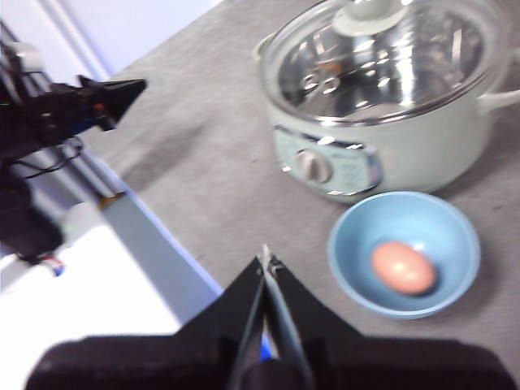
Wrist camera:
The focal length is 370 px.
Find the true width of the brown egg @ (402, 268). 4.0 centimeters
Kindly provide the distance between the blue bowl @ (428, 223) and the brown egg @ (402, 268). 5.8 centimeters
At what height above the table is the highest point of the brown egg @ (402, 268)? 3.5 centimeters
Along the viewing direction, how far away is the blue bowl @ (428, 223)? 35.9 centimeters
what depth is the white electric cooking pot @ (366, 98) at 48.4 centimeters
